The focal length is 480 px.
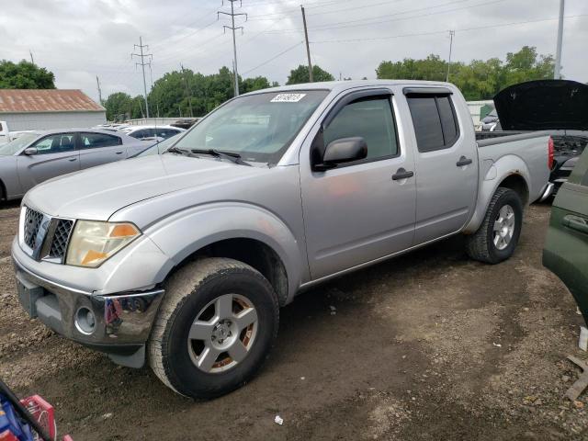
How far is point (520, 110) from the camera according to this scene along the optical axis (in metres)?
7.20

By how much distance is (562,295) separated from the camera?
4.16 m

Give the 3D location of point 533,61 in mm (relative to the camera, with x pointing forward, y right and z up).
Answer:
(76500, 38033, 25331)

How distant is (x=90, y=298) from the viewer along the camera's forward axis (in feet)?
7.61

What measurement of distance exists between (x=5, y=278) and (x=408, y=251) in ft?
12.7

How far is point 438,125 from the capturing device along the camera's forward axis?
167 inches

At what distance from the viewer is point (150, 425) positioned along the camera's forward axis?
8.48ft

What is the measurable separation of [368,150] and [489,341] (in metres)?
1.62

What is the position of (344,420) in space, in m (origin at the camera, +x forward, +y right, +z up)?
(2.59, 0.27, -1.07)

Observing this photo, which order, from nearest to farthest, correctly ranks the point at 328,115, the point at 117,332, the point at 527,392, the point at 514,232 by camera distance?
the point at 117,332
the point at 527,392
the point at 328,115
the point at 514,232

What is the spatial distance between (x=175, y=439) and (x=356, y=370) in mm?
1177

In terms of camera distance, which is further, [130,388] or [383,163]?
[383,163]

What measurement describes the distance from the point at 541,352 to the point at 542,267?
186cm

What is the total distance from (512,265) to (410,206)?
6.05 ft

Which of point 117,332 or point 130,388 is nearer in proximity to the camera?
point 117,332

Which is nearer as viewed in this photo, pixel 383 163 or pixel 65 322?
pixel 65 322

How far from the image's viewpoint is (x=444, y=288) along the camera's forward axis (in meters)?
4.40

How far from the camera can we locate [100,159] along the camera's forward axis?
32.6 feet

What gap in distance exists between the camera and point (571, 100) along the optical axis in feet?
21.9

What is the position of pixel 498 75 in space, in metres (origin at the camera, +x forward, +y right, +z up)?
(79.25, 33.65, 23.82)

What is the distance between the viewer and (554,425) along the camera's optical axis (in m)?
2.50

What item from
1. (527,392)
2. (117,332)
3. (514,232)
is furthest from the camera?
(514,232)

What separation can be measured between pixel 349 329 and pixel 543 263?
1422 mm
